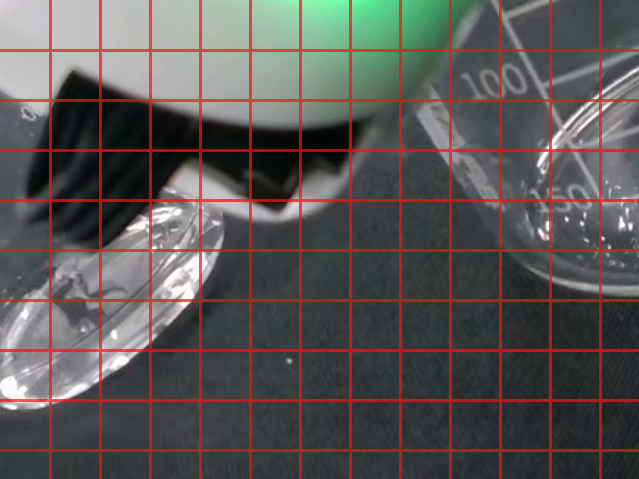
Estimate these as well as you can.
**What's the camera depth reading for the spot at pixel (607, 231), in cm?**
About 12.3 centimetres

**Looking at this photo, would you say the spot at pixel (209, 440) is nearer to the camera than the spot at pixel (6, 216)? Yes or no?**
Yes

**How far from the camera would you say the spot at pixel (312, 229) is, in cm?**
About 18.4 centimetres

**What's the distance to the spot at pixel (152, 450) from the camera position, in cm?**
About 15.5 centimetres

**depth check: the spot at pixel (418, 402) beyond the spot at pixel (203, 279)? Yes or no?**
No

